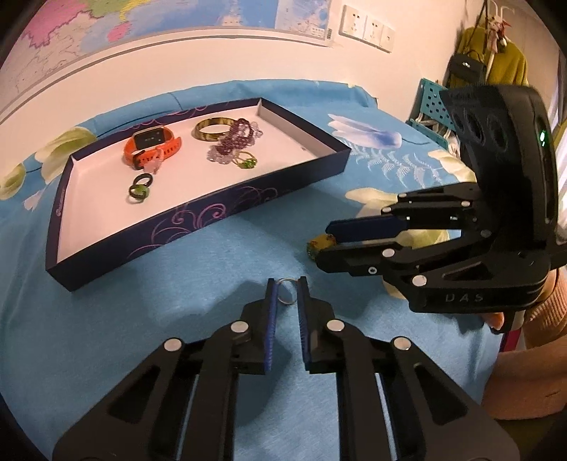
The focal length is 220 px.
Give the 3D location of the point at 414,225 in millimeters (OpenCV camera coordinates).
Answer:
(99, -2, 146)

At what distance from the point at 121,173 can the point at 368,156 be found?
313 millimetres

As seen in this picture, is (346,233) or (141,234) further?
(346,233)

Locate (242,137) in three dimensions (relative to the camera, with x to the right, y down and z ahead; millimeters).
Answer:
(-45, -97, 214)

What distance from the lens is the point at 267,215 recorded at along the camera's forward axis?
17.7 cm

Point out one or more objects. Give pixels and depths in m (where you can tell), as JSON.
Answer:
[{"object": "silver ring", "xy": [285, 295]}, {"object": "blue cloth", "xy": [141, 319], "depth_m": 0.106}]

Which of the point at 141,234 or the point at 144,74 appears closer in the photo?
the point at 141,234

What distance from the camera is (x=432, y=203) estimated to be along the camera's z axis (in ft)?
0.442

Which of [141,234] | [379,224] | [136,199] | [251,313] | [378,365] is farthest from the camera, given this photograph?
[136,199]

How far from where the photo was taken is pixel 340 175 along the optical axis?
0.232 meters

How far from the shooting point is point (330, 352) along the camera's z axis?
0.069 meters

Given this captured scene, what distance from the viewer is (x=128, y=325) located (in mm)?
101

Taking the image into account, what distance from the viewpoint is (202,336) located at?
10.9 cm

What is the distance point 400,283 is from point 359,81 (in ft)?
2.028

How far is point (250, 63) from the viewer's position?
31.7 cm

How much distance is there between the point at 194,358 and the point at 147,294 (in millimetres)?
79

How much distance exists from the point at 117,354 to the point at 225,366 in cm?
9.5

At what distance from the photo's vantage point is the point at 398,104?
2.240ft
